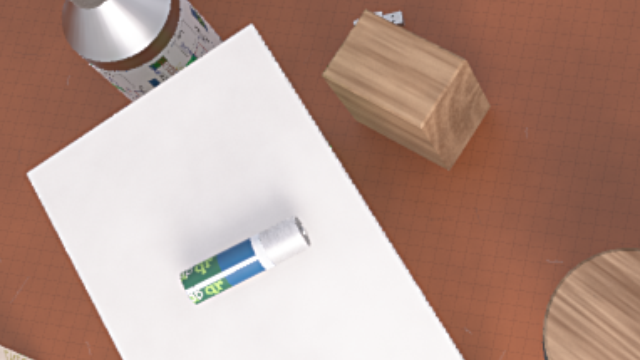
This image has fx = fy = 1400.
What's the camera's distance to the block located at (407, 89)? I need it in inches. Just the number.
30.8

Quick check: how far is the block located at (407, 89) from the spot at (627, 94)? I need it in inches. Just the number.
5.4

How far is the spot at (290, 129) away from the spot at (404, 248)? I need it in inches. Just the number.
5.0

